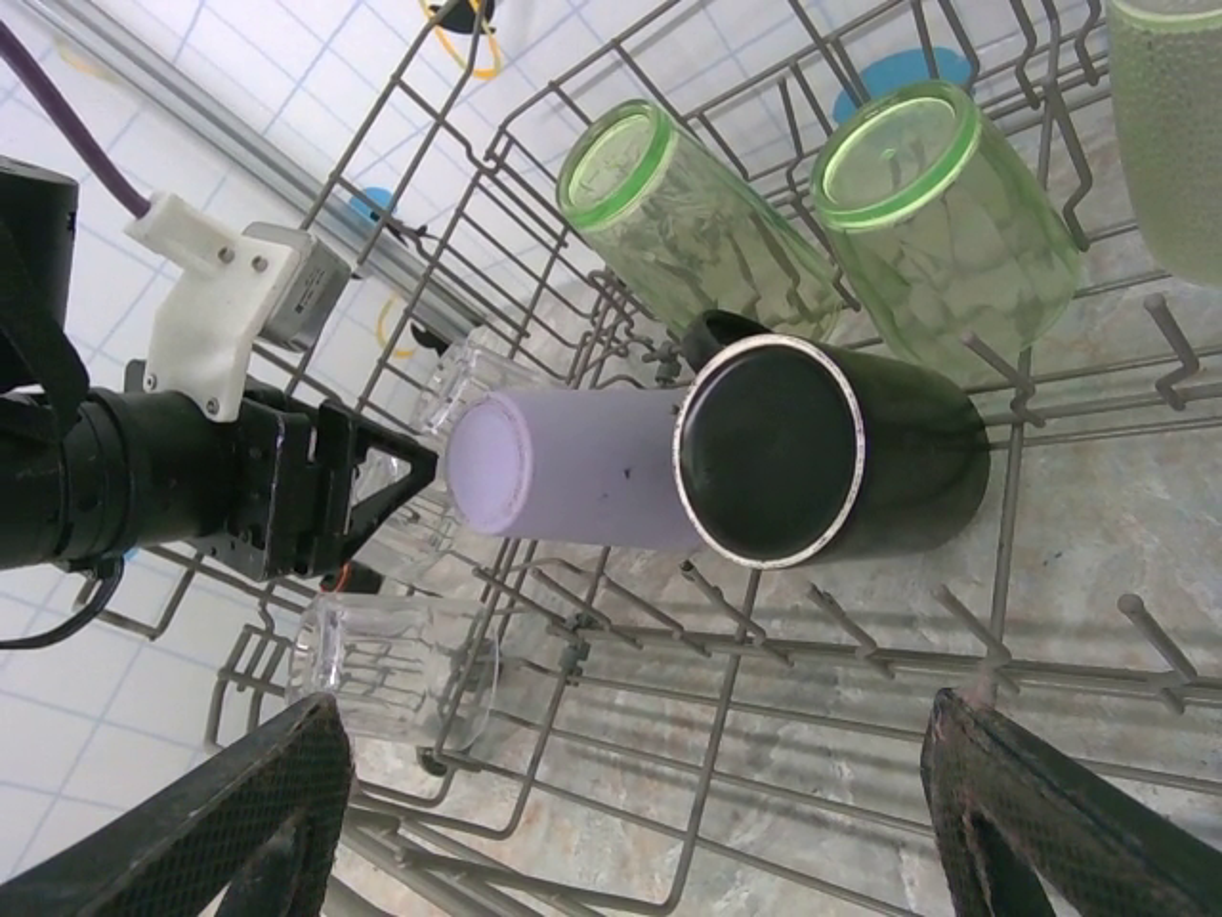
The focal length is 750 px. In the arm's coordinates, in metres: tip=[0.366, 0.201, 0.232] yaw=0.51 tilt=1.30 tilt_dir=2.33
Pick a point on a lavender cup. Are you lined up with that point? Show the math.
Lavender cup: pixel (564, 476)
Going straight down, the gripper lands: below the picture
Error right in the picture ≈ -0.109 m
Error up in the picture ≈ 0.164 m
Picture right, in the arm's axes = (cos(yaw), sin(yaw)) = (cos(0.51), sin(0.51)) = (0.873, 0.488)
Picture up, in the arm's axes = (-sin(yaw), cos(yaw)) = (-0.488, 0.873)
Move = error right × picture right + error up × picture up = -0.109 × (0.873, 0.488) + 0.164 × (-0.488, 0.873) = (-0.175, 0.090) m
Goal = tip + move = (0.366, 0.201) + (-0.175, 0.090) = (0.191, 0.291) m
Length of the move = √((-0.175)² + 0.090²) = 0.197 m
Lined up (within 0.02 m)? 0.197 ≥ 0.02, so no
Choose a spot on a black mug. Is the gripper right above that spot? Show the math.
Black mug: pixel (821, 459)
Going straight down, the gripper lands: below the picture
Error right in the picture ≈ -0.008 m
Error up in the picture ≈ 0.123 m
Picture right, in the arm's axes = (cos(yaw), sin(yaw)) = (cos(0.51), sin(0.51)) = (0.873, 0.488)
Picture up, in the arm's axes = (-sin(yaw), cos(yaw)) = (-0.488, 0.873)
Move = error right × picture right + error up × picture up = -0.008 × (0.873, 0.488) + 0.123 × (-0.488, 0.873) = (-0.067, 0.103) m
Goal = tip + move = (0.366, 0.201) + (-0.067, 0.103) = (0.299, 0.304) m
Length of the move = √((-0.067)² + 0.103²) = 0.123 m
Lined up (within 0.02 m)? 0.123 ≥ 0.02, so no
